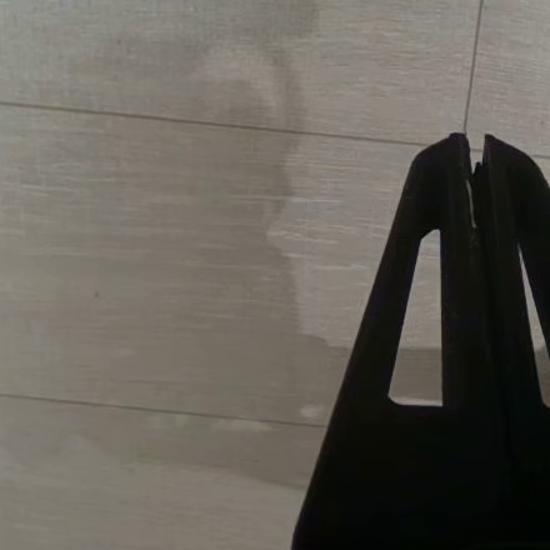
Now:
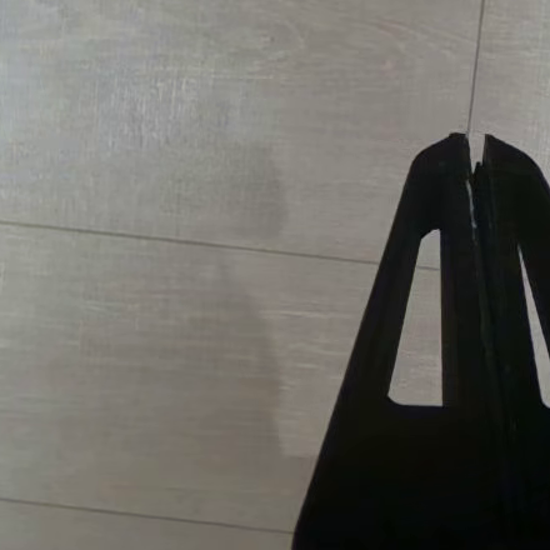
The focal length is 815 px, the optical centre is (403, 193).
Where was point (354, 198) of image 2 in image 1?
[339, 62]
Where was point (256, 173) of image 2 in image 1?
[215, 31]
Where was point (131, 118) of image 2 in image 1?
out of view
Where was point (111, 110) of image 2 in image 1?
out of view
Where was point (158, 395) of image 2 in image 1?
[121, 288]
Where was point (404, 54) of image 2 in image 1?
out of view
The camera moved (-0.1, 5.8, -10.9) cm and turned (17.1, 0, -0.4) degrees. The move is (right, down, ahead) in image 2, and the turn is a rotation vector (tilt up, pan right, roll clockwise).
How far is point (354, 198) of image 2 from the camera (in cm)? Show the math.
Match in image 1: (339, 62)
Lens distortion: small
Corrected for the turn = (339, 62) rotated by (-17.1, 0, 0.4) degrees = (339, 307)
Shift in y = 307 − 198 = 109 px
Pixels from centre = 307 − 193 = 114 px
Depth = (focal length × move down − pixels from centre × move ahead) ÷ shift = (815 × 5.8 − 114 × (-10.9)) ÷ 109 = (4727 − (-1242.6)) ÷ 109 = 5969.6 ÷ 109 = 54.8 cm
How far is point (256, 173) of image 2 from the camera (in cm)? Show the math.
Match in image 1: (215, 31)
Lens distortion: small
Corrected for the turn = (215, 31) rotated by (-17.1, 0, 0.4) degrees = (218, 275)
Shift in y = 275 − 173 = 102 px
Pixels from centre = 275 − 193 = 82 px
Depth = (focal length × move down − pixels from centre × move ahead) ÷ shift = (815 × 5.8 − 82 × (-10.9)) ÷ 102 = (4727 − (-893.8)) ÷ 102 = 5620.8 ÷ 102 = 55.1 cm
